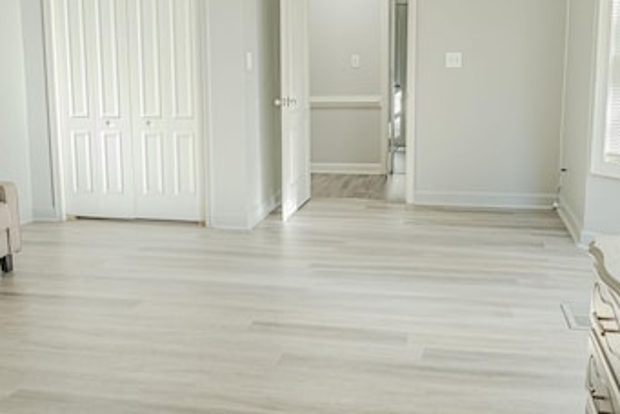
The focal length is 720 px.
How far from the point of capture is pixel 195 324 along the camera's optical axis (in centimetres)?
366

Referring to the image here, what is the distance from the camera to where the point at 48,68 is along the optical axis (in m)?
5.78

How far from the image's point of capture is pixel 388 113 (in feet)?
26.5

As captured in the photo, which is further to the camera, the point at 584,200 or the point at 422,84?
the point at 422,84

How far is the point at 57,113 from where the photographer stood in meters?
5.89

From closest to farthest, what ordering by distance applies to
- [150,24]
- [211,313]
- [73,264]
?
[211,313] < [73,264] < [150,24]

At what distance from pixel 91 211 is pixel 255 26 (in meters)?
2.09

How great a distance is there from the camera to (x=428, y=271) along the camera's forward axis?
4.54 meters

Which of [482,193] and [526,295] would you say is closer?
[526,295]

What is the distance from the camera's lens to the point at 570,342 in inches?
135

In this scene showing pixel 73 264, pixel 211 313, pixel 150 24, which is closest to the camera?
pixel 211 313

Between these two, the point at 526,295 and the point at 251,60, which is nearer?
the point at 526,295

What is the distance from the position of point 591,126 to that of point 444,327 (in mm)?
2221

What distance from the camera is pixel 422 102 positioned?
20.9 ft

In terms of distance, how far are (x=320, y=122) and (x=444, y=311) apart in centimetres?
476

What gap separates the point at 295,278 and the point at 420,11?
2.97 m

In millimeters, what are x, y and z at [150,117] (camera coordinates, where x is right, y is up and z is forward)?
(-1289, 726, 5737)

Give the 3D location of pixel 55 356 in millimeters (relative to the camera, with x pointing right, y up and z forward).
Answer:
(-1156, -679, 3262)

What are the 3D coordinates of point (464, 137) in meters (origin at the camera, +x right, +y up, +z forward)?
(1.35, 0.62, 6.36)

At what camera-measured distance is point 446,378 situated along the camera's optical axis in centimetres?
303

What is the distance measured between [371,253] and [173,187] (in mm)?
1825

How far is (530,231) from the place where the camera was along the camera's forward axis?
218 inches

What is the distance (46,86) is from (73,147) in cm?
55
